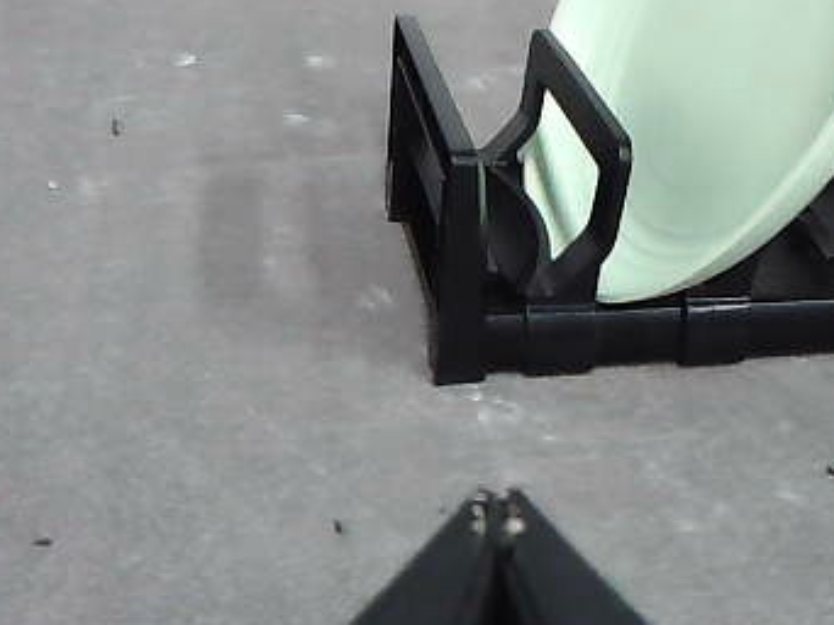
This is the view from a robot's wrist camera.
<question>In 3D, how far are the fingertips from the plate rack at x=452, y=269?
[1] 6.9 cm [2] 21.6 cm [3] 12.2 cm [4] 3.9 cm</question>
<answer>2</answer>
